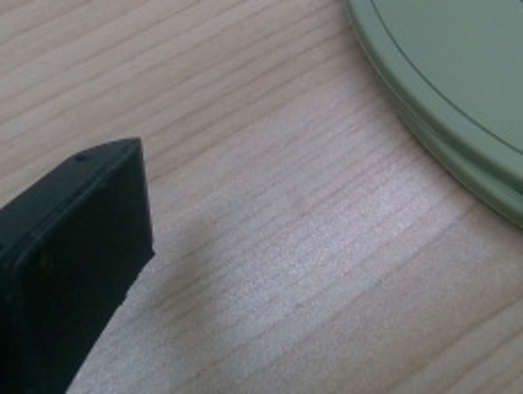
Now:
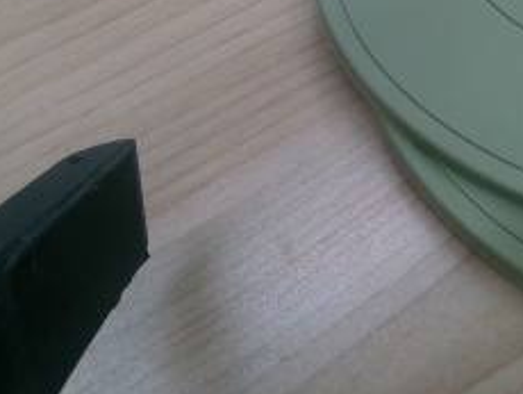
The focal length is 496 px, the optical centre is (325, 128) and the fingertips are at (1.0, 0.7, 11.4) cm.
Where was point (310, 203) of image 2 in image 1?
[319, 160]
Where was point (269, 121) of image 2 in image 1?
[276, 83]
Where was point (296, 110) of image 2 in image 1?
[303, 72]
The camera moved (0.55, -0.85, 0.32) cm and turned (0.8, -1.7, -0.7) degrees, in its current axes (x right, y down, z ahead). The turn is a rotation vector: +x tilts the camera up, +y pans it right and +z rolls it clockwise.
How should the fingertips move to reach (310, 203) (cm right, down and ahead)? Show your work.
Same point in image 1: (319, 160)
Lens distortion: small
With the camera's turn undone = (319, 160) rotated by (-0.8, 1.7, 0.7) degrees = (333, 167)
Parallax in y = 167 − 203 = -36 px
Pixels from centre = 167 − 128 = 39 px
Depth = (focal length × move down − pixels from centre × move ahead) / parallax = (496 × (-0.85) − 39 × 0.32) / (-36) = (-421.6 − 12.48) / (-36) = -434.08 / (-36) = 12.1 cm
Right of the camera = (x − centre x) × depth / focal length = (310 − 325) × 12.1 / 496 = -0.4 cm
Down from the camera = (y − centre y) × depth / focal length = (203 − 128) × 12.1 / 496 = 1.8 cm
From the fingertips = (right, down, depth) − fingertips = (-0.4, 1.8, 12.1) − (1.0, 0.7, 11.4) = (-1.4, 1.1, 0.7) cm
Between the fingers? maybe
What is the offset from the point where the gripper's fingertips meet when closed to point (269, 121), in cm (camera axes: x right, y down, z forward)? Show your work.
Same point in image 1: (276, 83)
Lens distortion: small
With the camera's turn undone = (276, 83) rotated by (-0.8, 1.7, 0.7) degrees = (291, 90)
Parallax in y = 90 − 121 = -31 px
Pixels from centre = 90 − 128 = -38 px
Depth = (focal length × move down − pixels from centre × move ahead) / parallax = (496 × (-0.85) − (-38) × 0.32) / (-31) = (-421.6 − (-12.16)) / (-31) = -409.44 / (-31) = 13.2 cm
Right of the camera = (x − centre x) × depth / focal length = (269 − 325) × 13.2 / 496 = -1.5 cm
Down from the camera = (y − centre y) × depth / focal length = (121 − 128) × 13.2 / 496 = -0.2 cm
From the fingertips = (right, down, depth) − fingertips = (-1.5, -0.2, 13.2) − (1.0, 0.7, 11.4) = (-2.5, -0.9, 1.8) cm
Between the fingers? no
